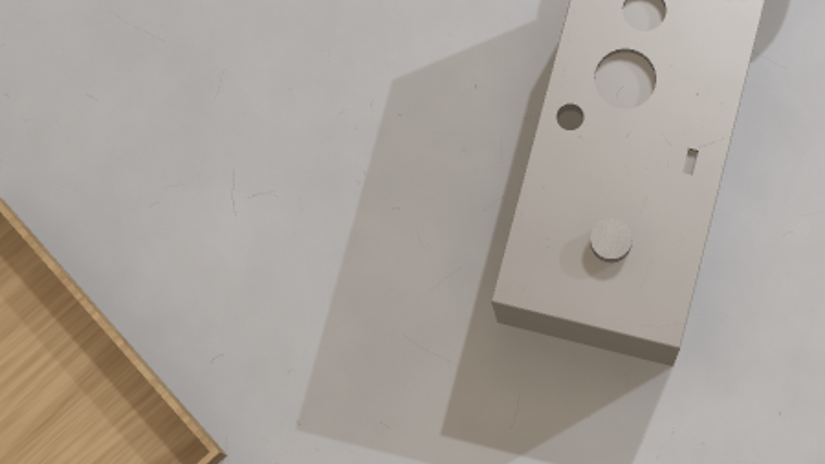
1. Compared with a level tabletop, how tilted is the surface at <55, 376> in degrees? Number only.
0
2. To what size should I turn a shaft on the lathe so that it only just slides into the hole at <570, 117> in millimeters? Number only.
12
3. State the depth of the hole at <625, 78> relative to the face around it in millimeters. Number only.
6
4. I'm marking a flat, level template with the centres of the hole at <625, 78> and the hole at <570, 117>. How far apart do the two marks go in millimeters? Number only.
30
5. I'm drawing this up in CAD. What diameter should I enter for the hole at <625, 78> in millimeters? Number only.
28
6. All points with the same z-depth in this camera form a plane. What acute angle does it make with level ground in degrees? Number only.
12
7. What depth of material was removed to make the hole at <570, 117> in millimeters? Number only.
12
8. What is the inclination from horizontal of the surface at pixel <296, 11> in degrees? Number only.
0
